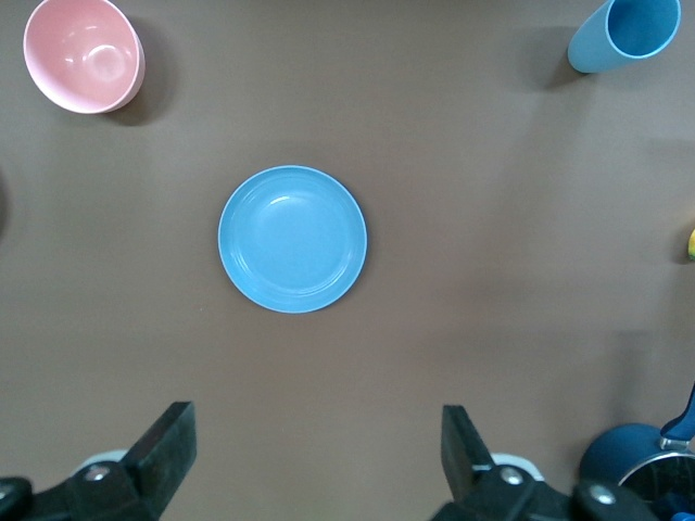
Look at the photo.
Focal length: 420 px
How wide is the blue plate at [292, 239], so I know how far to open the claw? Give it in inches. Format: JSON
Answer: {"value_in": 7.8}
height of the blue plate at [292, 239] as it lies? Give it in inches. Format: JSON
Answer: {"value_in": 0.7}
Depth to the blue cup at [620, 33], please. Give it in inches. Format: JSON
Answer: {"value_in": 20.4}
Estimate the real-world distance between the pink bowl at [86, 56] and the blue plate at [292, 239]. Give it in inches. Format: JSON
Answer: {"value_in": 13.8}
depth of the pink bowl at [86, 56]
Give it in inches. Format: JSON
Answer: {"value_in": 21.0}
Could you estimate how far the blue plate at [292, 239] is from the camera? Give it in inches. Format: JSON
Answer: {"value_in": 22.8}
